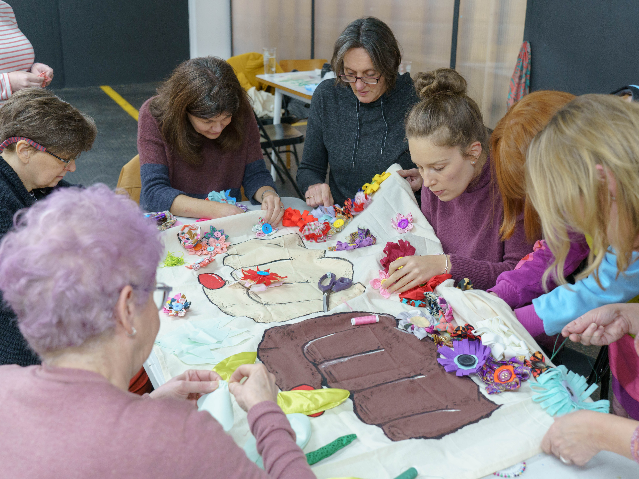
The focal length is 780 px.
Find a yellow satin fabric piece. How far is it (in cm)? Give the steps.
Pixel: (311, 400)
Edges: (277, 403), (349, 395)
Size in pixels = sqrt((349 - 277)^2 + (403 - 395)^2) = 72 px
True size: about 13.7 cm
Depth = focal length * true size / size in pixels = 780 * 13.7 / 72 = 148.4 cm
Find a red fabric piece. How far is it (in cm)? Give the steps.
Pixel: (425, 287)
Edges: (400, 297), (450, 274)
Size in pixels = sqrt((450 - 400)^2 + (297 - 274)^2) = 55 px
True size: about 12.9 cm
Depth = focal length * true size / size in pixels = 780 * 12.9 / 55 = 182.9 cm
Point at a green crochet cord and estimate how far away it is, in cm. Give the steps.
Pixel: (330, 449)
Edges: (307, 460), (356, 434)
Size in pixels = sqrt((356 - 307)^2 + (460 - 434)^2) = 55 px
True size: about 9.8 cm
Depth = focal length * true size / size in pixels = 780 * 9.8 / 55 = 139.0 cm
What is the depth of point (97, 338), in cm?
117.3
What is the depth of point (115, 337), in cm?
118.7
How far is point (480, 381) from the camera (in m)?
1.541
